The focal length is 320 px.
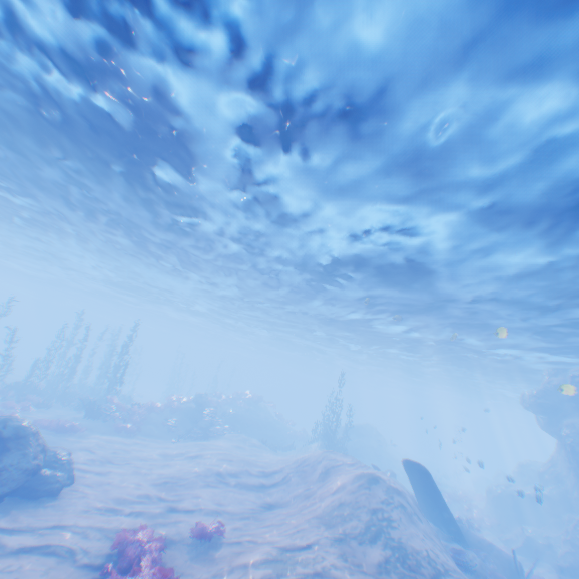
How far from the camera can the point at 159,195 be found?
50.9 ft

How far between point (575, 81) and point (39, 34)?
42.3ft

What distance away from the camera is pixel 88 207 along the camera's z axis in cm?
1922

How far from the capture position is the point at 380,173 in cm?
1018

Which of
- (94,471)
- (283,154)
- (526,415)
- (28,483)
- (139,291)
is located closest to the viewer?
(283,154)

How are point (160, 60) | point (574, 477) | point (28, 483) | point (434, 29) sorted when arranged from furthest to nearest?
point (574, 477) → point (28, 483) → point (160, 60) → point (434, 29)

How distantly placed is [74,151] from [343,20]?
1249cm

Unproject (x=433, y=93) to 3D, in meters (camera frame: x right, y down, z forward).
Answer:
(3.32, -4.51, 7.33)

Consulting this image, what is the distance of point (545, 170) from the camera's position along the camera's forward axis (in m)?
8.38

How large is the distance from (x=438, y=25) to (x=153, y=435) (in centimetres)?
2821

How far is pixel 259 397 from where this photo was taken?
40122 mm

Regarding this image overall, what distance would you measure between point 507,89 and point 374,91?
2.84 m

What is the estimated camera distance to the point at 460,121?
7777 millimetres

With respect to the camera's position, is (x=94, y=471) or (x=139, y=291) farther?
(x=139, y=291)

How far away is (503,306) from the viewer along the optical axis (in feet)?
55.2

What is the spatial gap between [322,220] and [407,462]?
1322 cm

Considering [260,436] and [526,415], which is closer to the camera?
[260,436]

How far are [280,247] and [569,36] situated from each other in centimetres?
1316

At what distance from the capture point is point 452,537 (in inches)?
633

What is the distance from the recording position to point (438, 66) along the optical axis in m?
6.77

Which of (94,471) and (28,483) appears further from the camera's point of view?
(94,471)

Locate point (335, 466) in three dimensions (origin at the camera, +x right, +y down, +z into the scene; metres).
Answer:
(2.37, 9.13, 16.33)

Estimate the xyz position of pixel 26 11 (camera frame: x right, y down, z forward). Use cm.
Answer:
(-652, -691, 832)
